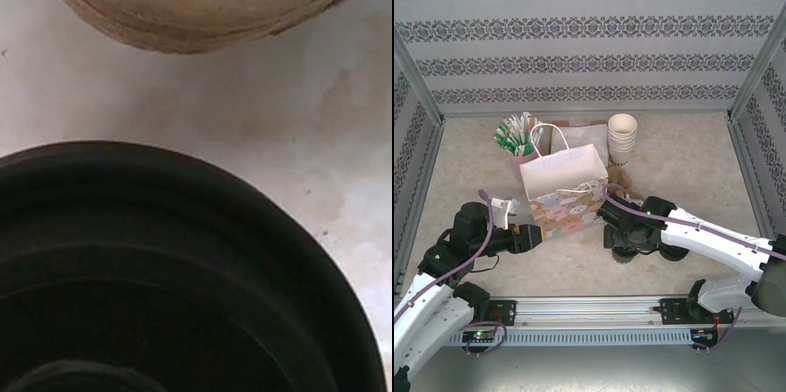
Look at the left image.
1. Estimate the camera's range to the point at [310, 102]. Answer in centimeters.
~20.7 cm
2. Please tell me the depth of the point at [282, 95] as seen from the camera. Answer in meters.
~0.206 m
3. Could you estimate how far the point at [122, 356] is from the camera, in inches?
~3.5 in
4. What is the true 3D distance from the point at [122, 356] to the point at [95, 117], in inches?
~4.9 in
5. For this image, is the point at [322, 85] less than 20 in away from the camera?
yes
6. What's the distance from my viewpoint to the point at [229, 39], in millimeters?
~141 mm
